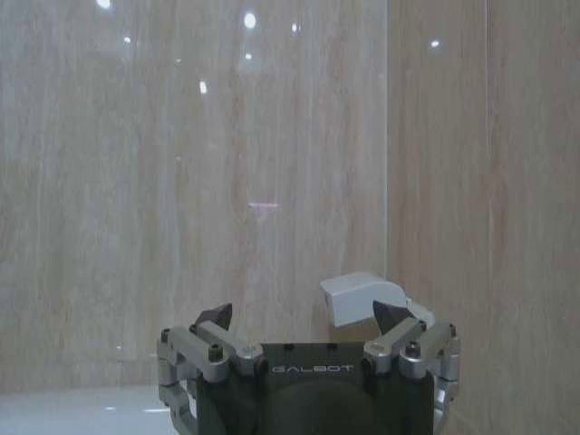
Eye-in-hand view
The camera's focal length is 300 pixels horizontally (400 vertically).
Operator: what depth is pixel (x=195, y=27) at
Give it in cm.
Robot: 49.4
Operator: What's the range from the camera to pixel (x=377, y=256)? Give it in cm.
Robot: 49.5
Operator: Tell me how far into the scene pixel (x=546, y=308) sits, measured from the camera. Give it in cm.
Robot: 26.8
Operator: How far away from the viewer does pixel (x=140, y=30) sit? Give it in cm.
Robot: 48.1
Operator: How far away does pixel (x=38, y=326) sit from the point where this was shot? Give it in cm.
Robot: 41.4
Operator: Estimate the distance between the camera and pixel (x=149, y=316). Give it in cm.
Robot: 43.6
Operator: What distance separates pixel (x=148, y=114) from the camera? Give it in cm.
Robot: 46.8
